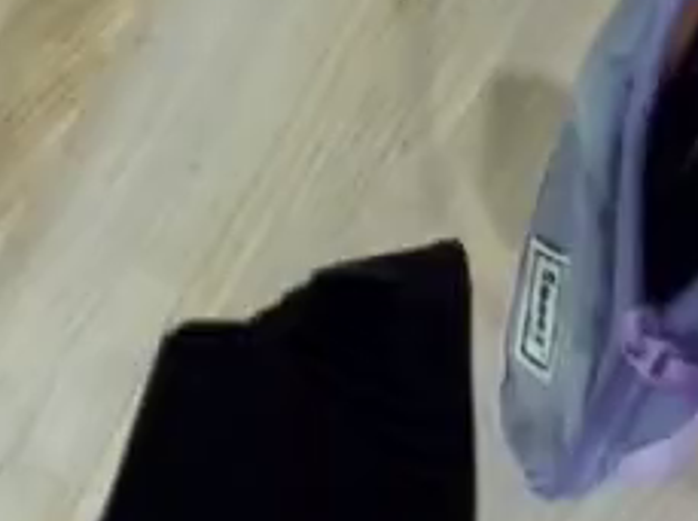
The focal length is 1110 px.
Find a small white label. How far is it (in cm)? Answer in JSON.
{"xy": [547, 269], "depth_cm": 32.7}
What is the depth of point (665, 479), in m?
0.387
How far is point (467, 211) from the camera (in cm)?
39.0
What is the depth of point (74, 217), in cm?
43.1
